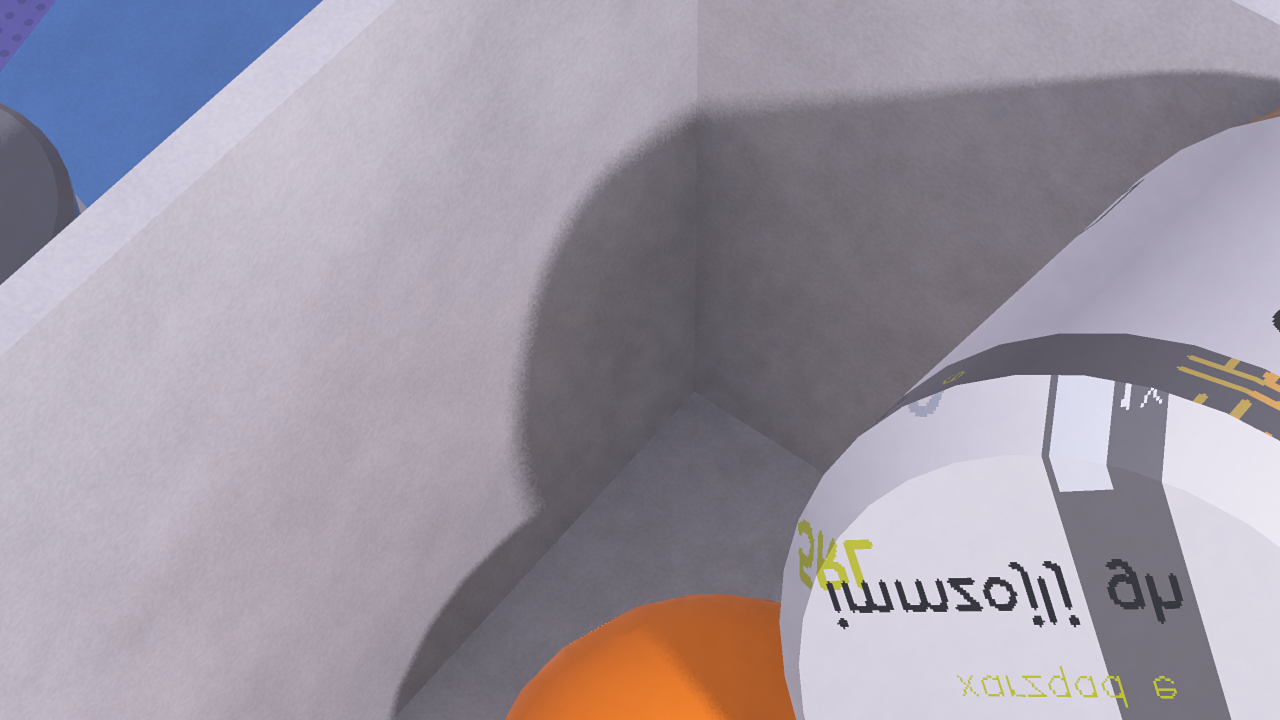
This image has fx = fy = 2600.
The estimated depth of the spot at pixel column 603, row 162 from the camera is 41.5 cm.
From the lens, the spot at pixel column 807, row 354 is about 46.6 cm away.
Measured from the camera, the spot at pixel column 779, row 430 sits behind the spot at pixel column 1101, row 206 by 11.0 cm.
Going straight from the spot at pixel column 1105, row 242 to the spot at pixel column 1053, row 146 covers 8.8 cm.
The camera sees the spot at pixel column 1105, row 242 at a depth of 29.4 cm.
